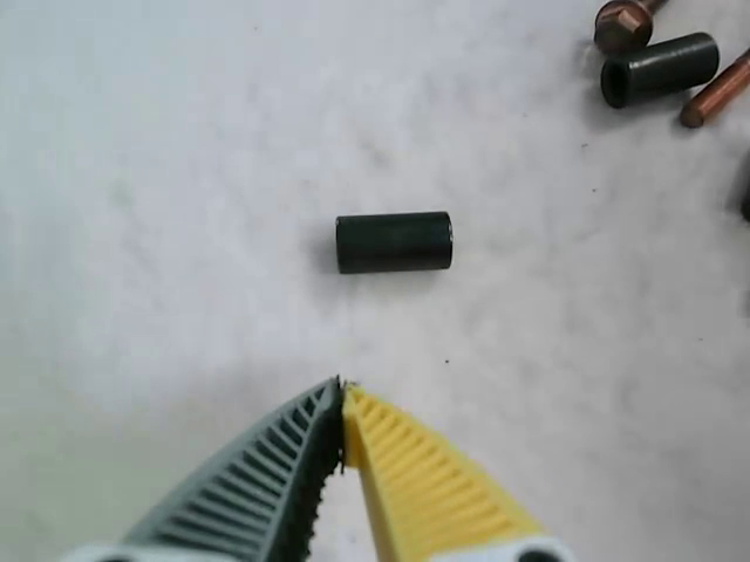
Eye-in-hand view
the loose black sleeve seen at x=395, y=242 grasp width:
16 mm.
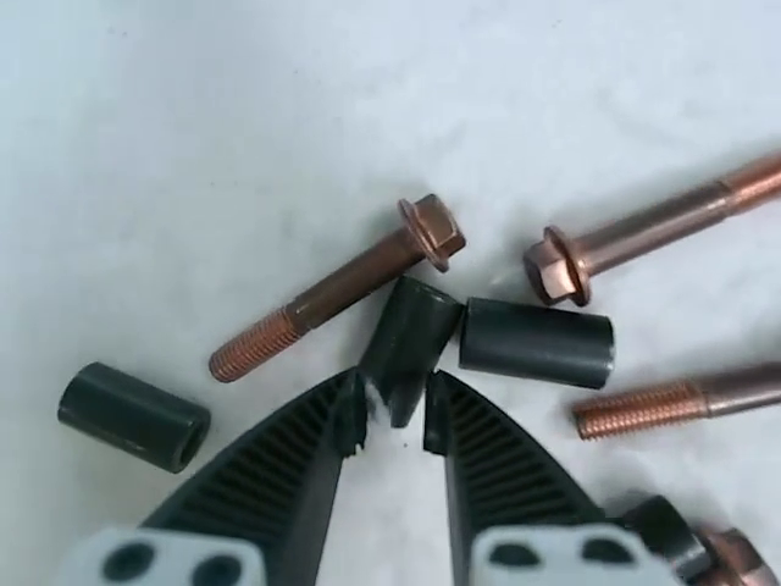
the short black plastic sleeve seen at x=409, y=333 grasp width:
16 mm.
